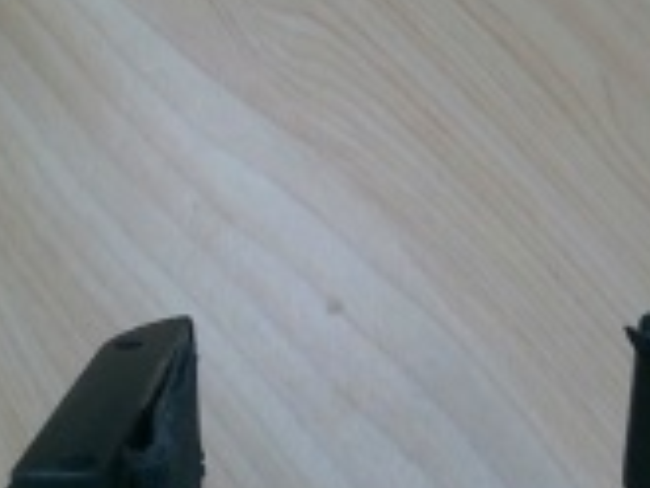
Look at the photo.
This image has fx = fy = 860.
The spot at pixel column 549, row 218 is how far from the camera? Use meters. 0.229 m
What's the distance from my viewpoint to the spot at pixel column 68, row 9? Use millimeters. 232 mm
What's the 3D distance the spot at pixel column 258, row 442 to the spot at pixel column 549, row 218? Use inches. 4.0 in
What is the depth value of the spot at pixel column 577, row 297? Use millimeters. 217 mm
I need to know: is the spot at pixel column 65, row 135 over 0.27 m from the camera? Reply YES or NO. NO
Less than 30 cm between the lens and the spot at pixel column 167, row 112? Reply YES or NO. YES
